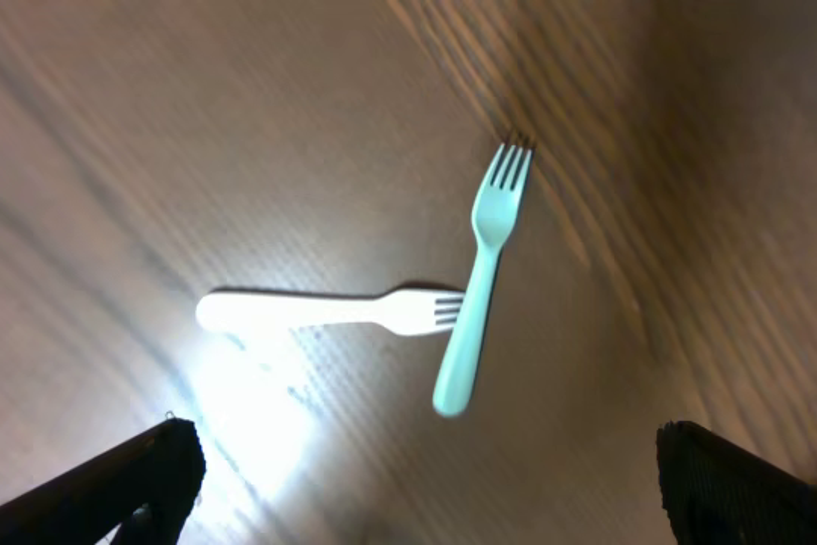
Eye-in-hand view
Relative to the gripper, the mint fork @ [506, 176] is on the right.
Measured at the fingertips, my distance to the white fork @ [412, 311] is 8 inches.
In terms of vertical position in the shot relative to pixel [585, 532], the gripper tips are further up.
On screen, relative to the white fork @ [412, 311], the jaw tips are lower.
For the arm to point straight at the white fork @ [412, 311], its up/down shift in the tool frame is 3 inches down.
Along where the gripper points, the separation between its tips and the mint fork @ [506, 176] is 8 inches.
